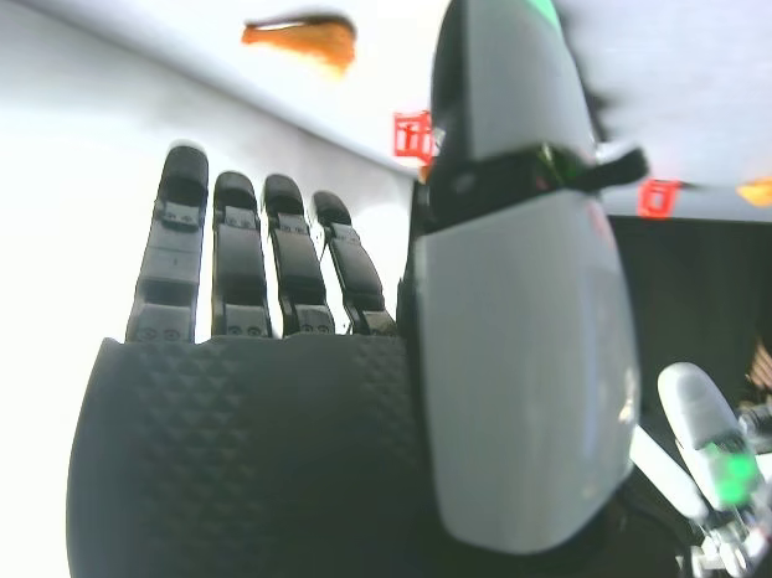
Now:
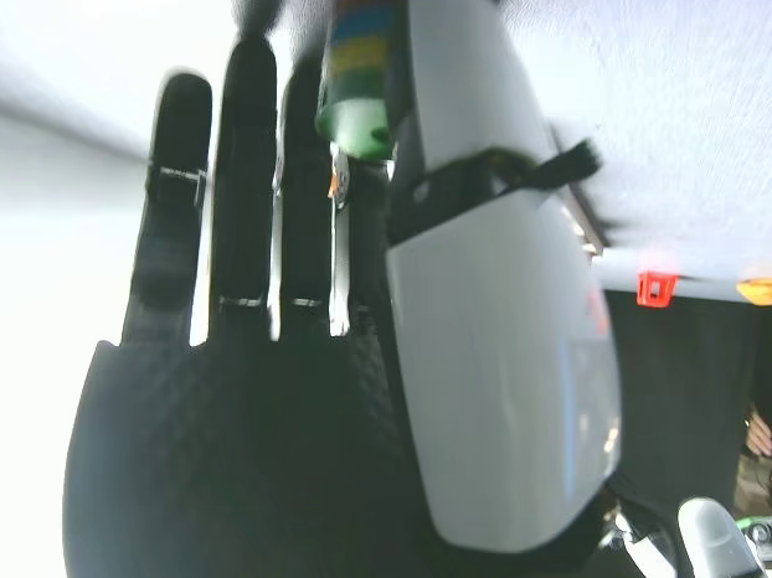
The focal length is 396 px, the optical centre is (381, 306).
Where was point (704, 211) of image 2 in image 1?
[697, 69]
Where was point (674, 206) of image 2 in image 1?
[667, 64]
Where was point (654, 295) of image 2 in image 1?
[657, 207]
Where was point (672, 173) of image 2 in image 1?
[660, 9]
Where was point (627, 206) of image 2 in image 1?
[621, 70]
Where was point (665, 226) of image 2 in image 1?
[661, 100]
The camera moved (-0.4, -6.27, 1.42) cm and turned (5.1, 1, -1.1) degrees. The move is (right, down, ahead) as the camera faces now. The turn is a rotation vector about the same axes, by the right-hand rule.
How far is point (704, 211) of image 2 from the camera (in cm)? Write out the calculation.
Same point in image 1: (697, 69)
Lens distortion: too large to triangulate
Depth ≈ 23.0 cm
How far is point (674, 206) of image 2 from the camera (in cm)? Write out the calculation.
Same point in image 1: (667, 64)
Lens distortion: too large to triangulate
Depth ≈ 23.0 cm
